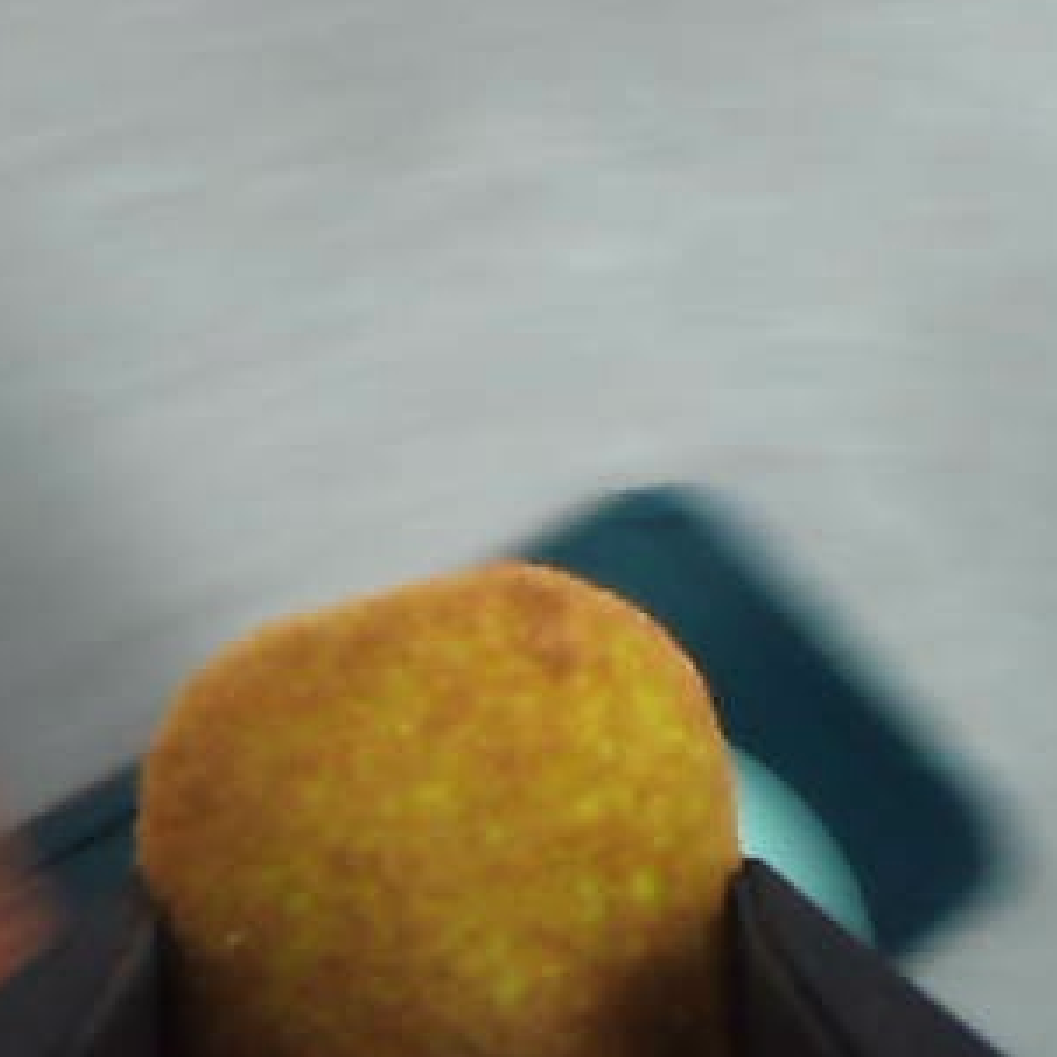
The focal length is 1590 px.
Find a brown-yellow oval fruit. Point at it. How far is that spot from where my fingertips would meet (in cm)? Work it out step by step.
Where the fingertips would meet: at (469, 912), depth ≈ 12.3 cm
Brown-yellow oval fruit: at (442, 852), depth ≈ 11.0 cm
Forward = object depth − fingertip depth = 11.0 − 12.3 = -1.3 cm
Right of the fingertips ≈ -0.2 cm
Down from the fingertips ≈ -0.7 cm
Total distance = √(forward² + right² + down²) = √((-1.3)² + (-0.2)² + (-0.7)²) = 1.5 cm
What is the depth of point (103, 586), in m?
0.476
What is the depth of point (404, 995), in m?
0.107
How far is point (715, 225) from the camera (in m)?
0.598
